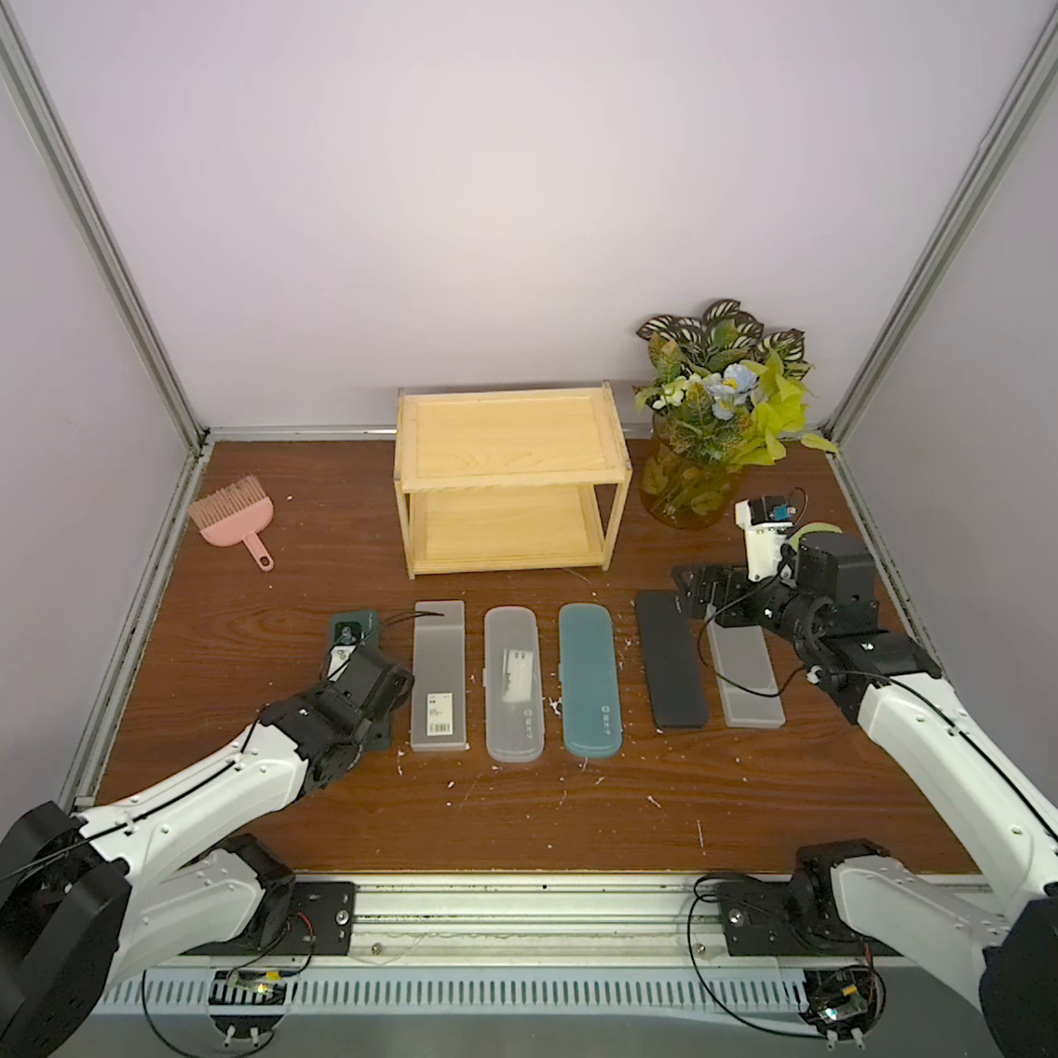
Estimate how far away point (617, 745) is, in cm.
86.6
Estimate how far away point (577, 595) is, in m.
1.018
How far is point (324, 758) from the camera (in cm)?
61.2
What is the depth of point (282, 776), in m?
0.566
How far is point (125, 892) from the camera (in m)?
0.426
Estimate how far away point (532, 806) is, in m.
0.828
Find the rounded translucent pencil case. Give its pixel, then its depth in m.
(513, 682), 0.908 m
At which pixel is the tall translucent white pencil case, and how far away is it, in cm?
(744, 663), 92.5 cm
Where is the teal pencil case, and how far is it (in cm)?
(586, 630), 97.4 cm
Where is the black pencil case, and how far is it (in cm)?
(672, 678), 92.4 cm
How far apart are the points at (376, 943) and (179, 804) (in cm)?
37.3
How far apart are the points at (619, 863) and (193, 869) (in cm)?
46.9
